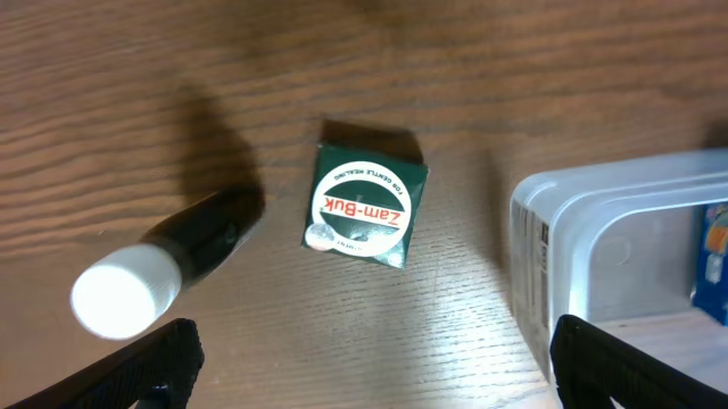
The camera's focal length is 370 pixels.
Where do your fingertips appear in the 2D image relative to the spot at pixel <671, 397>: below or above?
Above
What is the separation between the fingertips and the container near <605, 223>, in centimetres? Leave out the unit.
10.2
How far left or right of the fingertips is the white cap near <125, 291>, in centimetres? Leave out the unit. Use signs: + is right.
-8.8
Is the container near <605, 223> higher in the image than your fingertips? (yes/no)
Yes
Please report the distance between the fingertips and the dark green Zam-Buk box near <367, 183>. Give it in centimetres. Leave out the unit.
11.9
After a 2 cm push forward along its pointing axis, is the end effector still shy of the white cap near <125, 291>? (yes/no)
Yes
